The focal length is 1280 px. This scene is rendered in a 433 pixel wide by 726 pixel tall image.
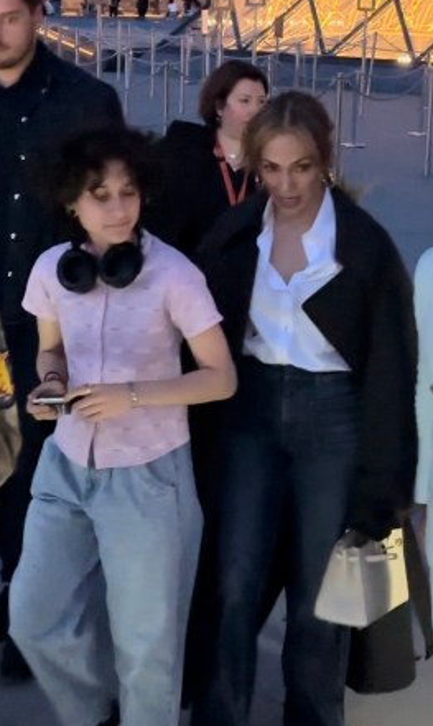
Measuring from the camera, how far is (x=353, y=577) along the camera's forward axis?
2425mm

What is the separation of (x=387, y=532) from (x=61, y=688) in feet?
2.45

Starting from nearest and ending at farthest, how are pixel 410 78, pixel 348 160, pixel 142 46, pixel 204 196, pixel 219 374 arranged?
1. pixel 219 374
2. pixel 204 196
3. pixel 348 160
4. pixel 410 78
5. pixel 142 46

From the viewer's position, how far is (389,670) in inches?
105

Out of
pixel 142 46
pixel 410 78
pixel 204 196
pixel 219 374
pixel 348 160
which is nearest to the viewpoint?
pixel 219 374

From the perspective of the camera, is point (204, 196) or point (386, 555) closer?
point (386, 555)

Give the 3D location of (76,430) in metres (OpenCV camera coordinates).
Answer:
(-0.26, 0.13, 2.42)

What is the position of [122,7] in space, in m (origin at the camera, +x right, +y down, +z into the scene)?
(-3.22, -12.22, 43.65)

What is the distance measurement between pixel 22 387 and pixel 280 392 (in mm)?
897

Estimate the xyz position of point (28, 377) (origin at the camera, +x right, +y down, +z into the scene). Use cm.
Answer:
(-46, 4, 314)

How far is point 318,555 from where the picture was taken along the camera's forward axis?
2.56 metres

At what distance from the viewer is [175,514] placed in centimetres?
243

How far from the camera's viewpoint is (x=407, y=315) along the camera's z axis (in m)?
2.46

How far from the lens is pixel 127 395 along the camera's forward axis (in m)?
2.28

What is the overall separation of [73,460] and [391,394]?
61 centimetres

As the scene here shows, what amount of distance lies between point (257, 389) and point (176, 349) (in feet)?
0.62

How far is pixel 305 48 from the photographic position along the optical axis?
1703cm

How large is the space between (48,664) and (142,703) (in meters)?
0.23

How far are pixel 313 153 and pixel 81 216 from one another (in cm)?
45

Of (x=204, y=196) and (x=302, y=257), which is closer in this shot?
(x=302, y=257)

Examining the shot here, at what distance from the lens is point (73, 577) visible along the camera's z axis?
2.52 meters

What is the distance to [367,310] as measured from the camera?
2.44 metres

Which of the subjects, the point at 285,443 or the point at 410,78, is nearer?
the point at 285,443
